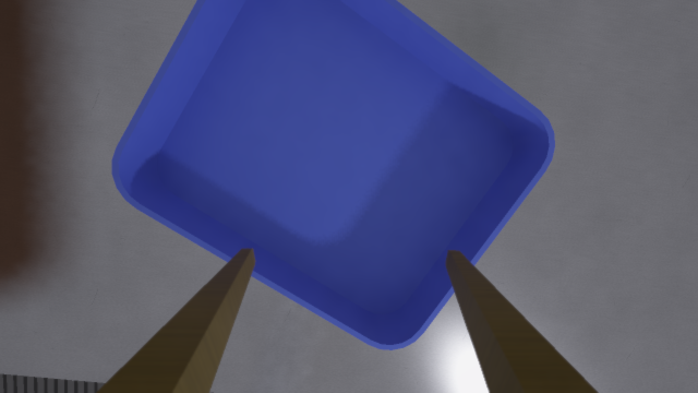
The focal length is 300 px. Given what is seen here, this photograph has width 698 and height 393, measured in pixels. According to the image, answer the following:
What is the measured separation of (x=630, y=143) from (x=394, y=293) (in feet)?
0.991

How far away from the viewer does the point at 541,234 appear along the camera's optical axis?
33.1cm

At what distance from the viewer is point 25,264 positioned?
31.4 centimetres

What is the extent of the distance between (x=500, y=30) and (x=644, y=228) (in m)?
0.276

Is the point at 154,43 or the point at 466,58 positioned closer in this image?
the point at 466,58

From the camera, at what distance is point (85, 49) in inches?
11.14

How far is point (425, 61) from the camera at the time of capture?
0.946 feet

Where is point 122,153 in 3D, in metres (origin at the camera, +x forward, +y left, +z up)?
(0.247, 0.189, 0.036)

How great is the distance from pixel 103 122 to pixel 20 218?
0.136 metres

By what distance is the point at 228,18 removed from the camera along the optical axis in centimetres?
27.0

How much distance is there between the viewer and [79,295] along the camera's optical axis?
322 millimetres

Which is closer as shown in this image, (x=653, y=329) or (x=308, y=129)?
(x=308, y=129)

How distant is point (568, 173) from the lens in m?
0.321

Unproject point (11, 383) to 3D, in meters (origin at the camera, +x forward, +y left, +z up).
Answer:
(1.190, 1.358, -0.752)

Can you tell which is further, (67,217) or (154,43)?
(67,217)

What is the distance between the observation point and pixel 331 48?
28.8 cm

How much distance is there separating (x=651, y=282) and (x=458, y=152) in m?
0.283
